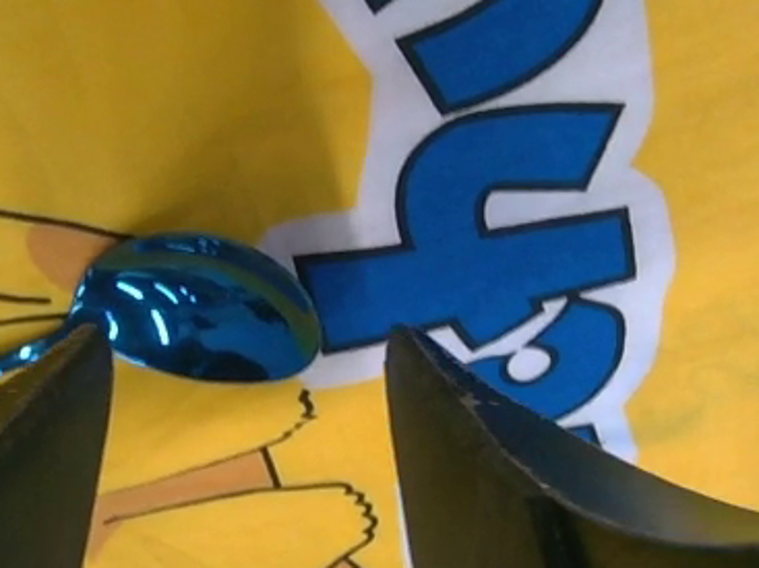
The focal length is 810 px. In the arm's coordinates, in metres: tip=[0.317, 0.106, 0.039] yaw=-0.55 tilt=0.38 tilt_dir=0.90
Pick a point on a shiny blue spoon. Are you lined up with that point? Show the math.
Shiny blue spoon: at (199, 306)
Spot straight below the gripper: (245, 333)
Error right in the image ≈ -0.009 m
Error up in the image ≈ 0.005 m
Image right, in the arm's axes = (cos(yaw), sin(yaw)) = (cos(-0.55), sin(-0.55)) = (0.853, -0.523)
Image up, in the arm's axes = (-sin(yaw), cos(yaw)) = (0.523, 0.853)
Move = error right · image right + error up · image up = -0.009 · (0.853, -0.523) + 0.005 · (0.523, 0.853) = (-0.005, 0.009) m
New position = tip + move = (0.317, 0.106) + (-0.005, 0.009) = (0.312, 0.115) m
Distance to move = √((-0.005)² + 0.009²) = 0.010 m
Lined up (within 0.02 m)? 0.010 < 0.02, so yes
